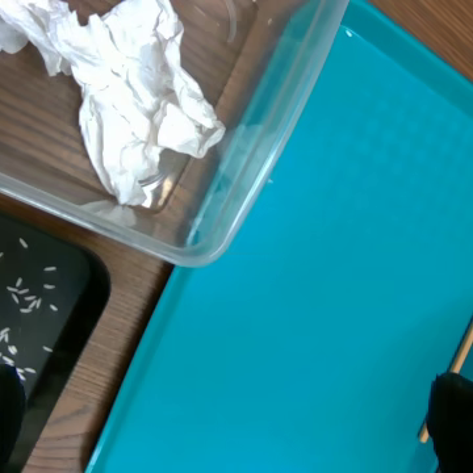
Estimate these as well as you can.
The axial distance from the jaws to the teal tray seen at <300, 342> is 19.4 cm.
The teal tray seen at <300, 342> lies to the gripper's right.
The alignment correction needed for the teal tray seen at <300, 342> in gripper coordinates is 5.7 cm right and 14.9 cm down.
